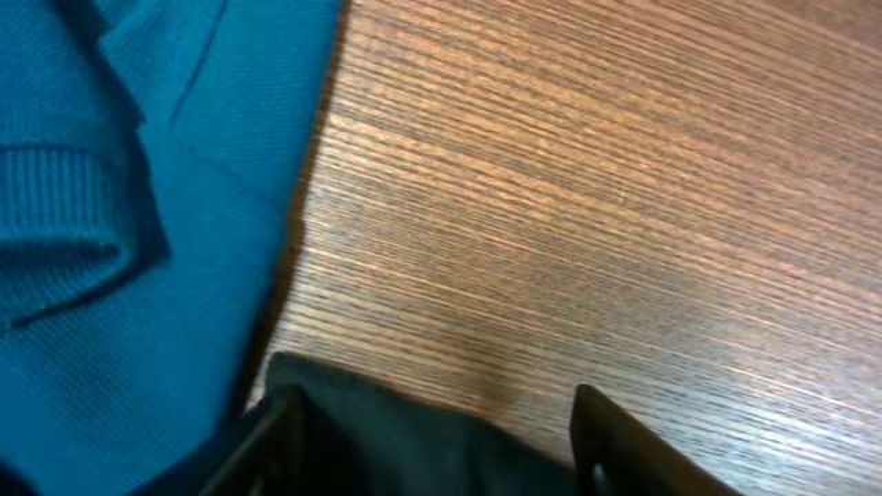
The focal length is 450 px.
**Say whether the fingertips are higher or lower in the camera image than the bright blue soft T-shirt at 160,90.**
lower

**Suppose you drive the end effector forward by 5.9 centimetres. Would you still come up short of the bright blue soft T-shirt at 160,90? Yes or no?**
no

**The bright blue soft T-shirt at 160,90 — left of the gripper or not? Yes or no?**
yes

